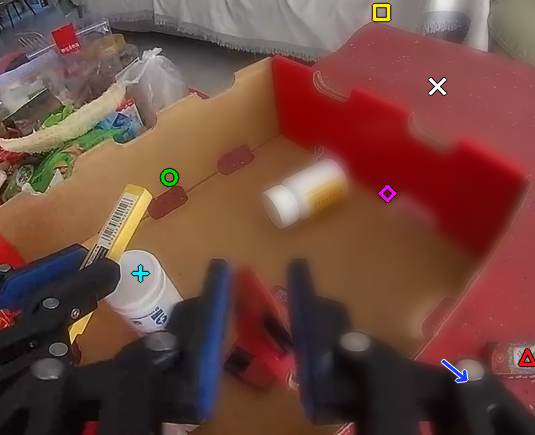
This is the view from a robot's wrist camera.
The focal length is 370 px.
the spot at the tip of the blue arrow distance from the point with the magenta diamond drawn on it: 24.1 cm
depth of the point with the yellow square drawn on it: 93.6 cm
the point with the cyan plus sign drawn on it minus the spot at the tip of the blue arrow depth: 13.0 cm
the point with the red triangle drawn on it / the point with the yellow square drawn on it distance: 102.7 cm
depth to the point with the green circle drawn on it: 31.8 cm
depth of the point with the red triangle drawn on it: 18.8 cm
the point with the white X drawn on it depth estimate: 41.4 cm
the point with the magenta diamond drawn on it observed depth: 29.6 cm
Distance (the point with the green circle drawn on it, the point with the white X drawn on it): 34.0 cm
